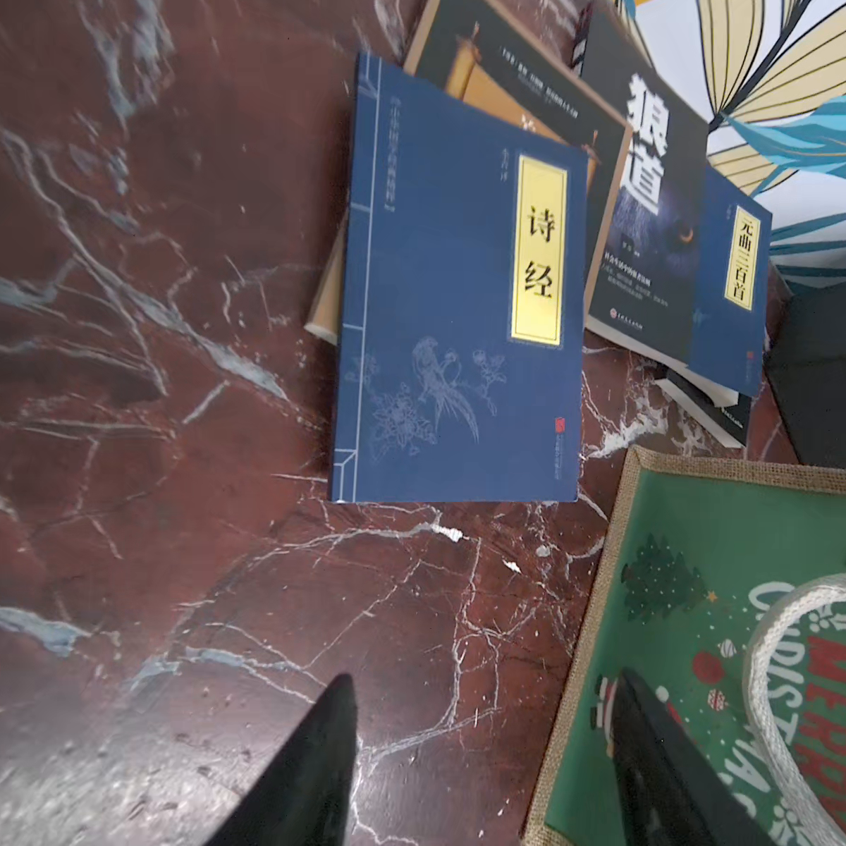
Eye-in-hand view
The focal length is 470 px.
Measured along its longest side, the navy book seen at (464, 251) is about 18.5 cm.
